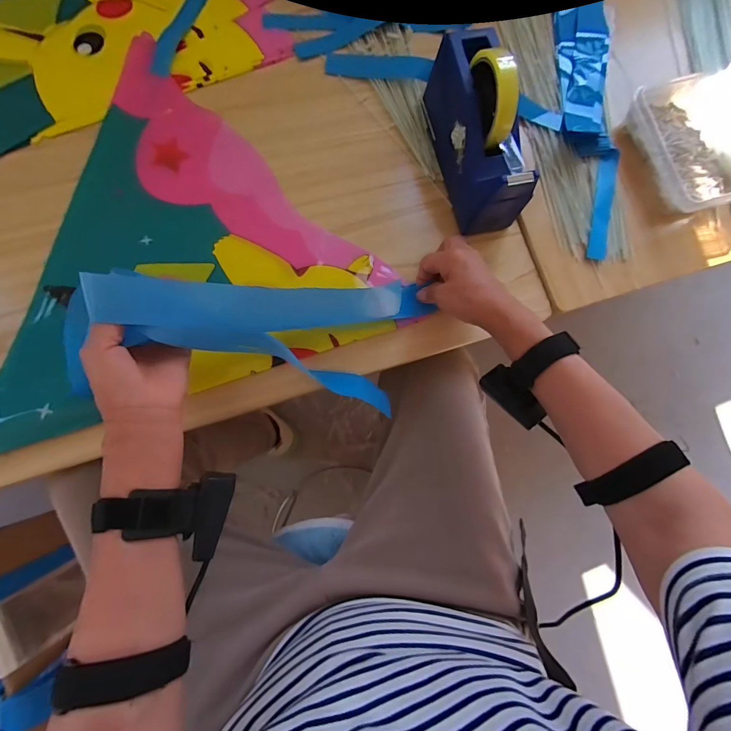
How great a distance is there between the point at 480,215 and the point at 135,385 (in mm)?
412

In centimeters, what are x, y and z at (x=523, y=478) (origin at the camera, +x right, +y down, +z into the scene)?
(39.8, 28.4, 91.8)

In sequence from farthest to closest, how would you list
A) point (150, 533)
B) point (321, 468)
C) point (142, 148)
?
1. point (321, 468)
2. point (142, 148)
3. point (150, 533)

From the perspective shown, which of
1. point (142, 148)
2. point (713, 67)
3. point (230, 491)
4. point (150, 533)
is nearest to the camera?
point (150, 533)

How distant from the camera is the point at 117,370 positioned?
0.971 feet

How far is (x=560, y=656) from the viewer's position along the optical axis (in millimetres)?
812

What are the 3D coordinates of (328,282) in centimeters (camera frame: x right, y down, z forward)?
(-4.6, -10.2, 44.6)

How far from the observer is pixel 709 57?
54.4 cm

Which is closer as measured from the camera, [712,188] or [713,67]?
[712,188]

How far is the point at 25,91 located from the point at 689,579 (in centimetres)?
80.6

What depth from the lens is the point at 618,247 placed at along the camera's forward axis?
0.49 m

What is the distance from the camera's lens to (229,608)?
369 mm

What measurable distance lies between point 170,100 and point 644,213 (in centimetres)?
65.9

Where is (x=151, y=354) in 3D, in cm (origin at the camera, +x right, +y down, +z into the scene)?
(-19.8, -1.0, 33.8)

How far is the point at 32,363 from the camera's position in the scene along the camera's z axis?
1.313 feet

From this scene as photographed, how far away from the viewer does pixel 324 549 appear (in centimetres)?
46.4

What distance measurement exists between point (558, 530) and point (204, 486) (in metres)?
0.83

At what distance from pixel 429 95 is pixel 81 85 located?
43.7cm

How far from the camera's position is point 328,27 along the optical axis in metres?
0.50

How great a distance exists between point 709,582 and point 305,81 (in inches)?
25.10

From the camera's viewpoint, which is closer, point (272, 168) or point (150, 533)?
point (150, 533)

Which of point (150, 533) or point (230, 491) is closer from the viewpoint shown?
point (150, 533)

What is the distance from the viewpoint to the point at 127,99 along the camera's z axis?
0.45 m
